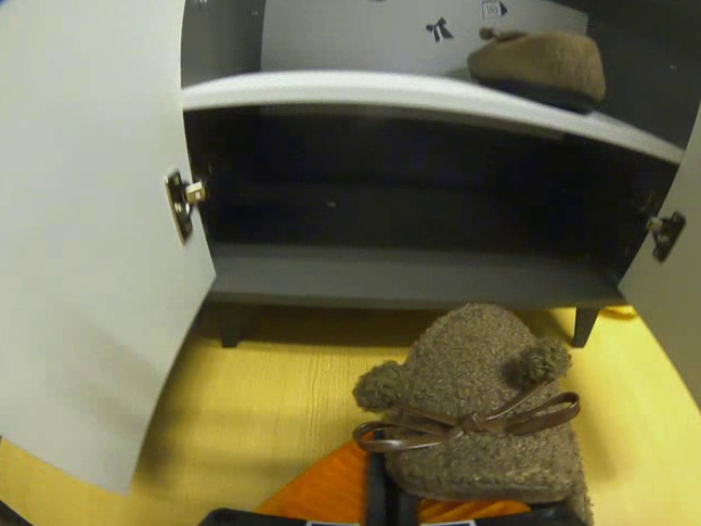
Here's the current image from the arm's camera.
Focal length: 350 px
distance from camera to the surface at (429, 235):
42.9 cm.
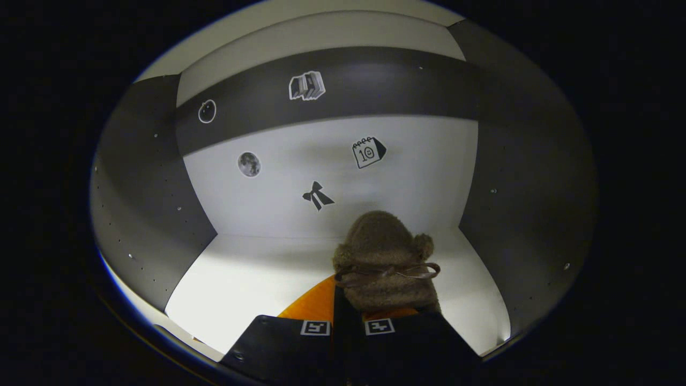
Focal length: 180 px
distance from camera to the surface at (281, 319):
5.8 cm.
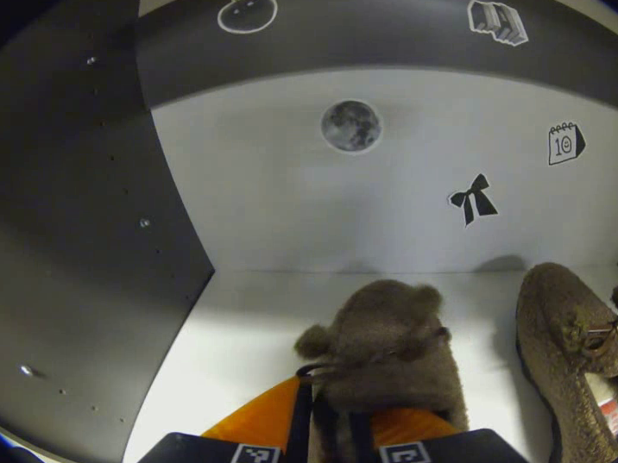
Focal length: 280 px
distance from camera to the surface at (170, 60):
14.9 cm.
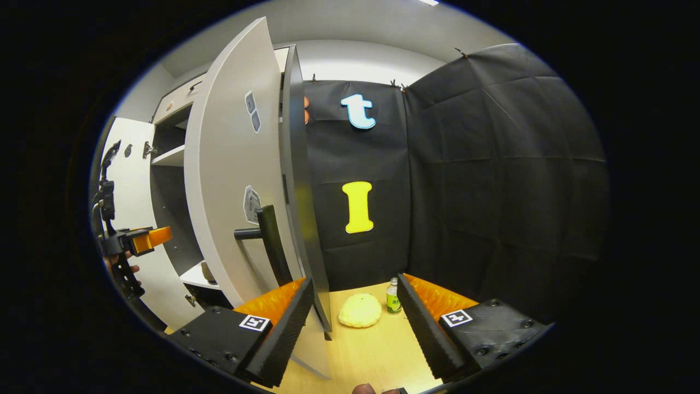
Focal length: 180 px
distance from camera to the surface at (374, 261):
111.7 cm.
